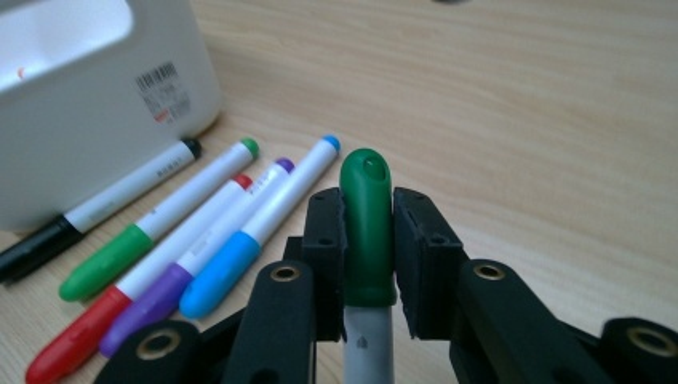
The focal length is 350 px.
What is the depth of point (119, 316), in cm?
16.3
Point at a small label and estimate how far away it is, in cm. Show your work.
Position in the image: (163, 92)
Edge pixels: (152, 69), (176, 118)
Apparent size = sqrt((176 - 152)^2 + (118 - 69)^2) = 55 px
Real size: about 3.3 cm
Depth = focal length * real size / apparent size = 350 * 3.3 / 55 = 21.0 cm
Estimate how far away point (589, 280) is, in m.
0.17
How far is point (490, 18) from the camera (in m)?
0.34
